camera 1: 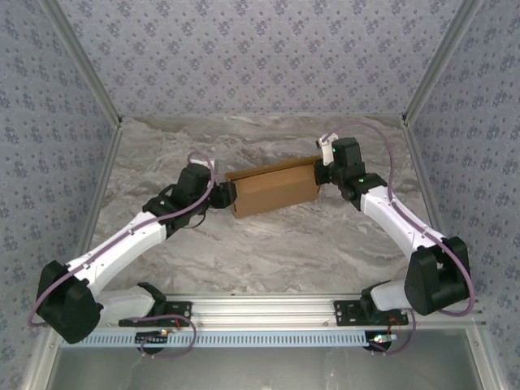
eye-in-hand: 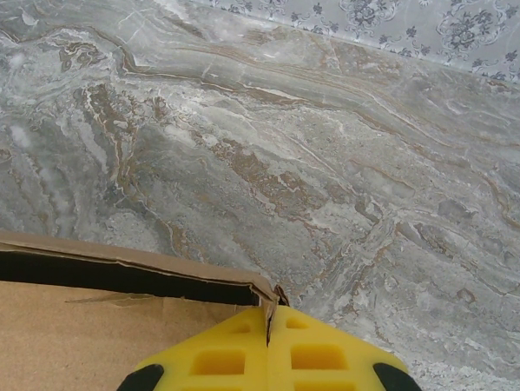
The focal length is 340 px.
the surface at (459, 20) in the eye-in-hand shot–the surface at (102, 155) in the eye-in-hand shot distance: 408 mm.
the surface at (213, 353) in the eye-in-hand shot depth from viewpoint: 72 mm.
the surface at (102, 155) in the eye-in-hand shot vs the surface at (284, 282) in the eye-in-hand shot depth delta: 51 mm.
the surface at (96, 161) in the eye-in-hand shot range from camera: 325 mm.
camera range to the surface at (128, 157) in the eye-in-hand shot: 328 mm.
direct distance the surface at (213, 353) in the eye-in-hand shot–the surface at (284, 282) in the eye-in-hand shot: 211 mm.
